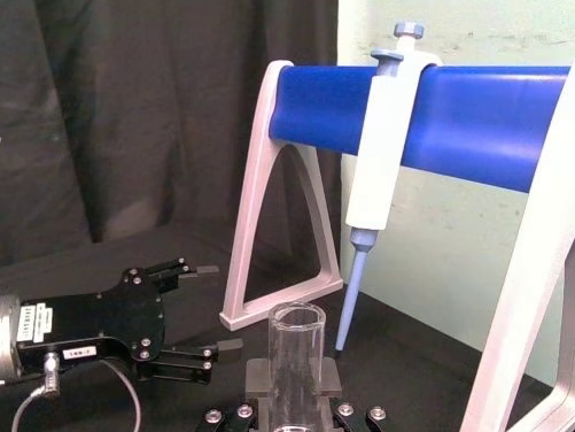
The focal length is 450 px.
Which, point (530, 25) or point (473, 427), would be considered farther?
point (530, 25)

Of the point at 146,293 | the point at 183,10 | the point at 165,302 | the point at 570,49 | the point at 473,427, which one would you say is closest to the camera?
the point at 473,427

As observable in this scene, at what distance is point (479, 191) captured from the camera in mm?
734

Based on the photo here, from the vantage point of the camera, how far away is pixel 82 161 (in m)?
0.678

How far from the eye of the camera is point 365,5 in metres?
0.806

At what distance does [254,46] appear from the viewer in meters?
0.787

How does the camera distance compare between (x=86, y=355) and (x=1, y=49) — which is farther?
(x=1, y=49)

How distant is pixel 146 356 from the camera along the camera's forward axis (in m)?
0.292

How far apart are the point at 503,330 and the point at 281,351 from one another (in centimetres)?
17.6

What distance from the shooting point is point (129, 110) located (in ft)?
2.300

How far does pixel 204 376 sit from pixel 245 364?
13.7 cm

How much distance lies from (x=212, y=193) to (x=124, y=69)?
25.6 cm

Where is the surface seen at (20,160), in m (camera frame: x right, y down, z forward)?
(-0.382, -0.080, 0.621)

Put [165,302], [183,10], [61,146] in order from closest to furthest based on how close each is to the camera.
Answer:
[165,302], [61,146], [183,10]

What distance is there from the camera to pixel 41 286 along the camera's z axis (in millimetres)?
593

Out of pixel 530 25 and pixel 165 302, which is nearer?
pixel 165 302

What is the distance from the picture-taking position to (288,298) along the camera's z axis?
54.9cm

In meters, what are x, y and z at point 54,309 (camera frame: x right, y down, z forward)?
(-0.163, 0.066, 0.303)

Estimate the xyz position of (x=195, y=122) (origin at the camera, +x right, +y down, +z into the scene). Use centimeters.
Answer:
(-15.7, -15.9, 76.6)

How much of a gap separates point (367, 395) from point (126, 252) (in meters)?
0.439

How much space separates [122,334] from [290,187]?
2.124 ft

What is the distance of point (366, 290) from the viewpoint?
0.996 m

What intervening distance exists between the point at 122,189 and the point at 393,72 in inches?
21.72
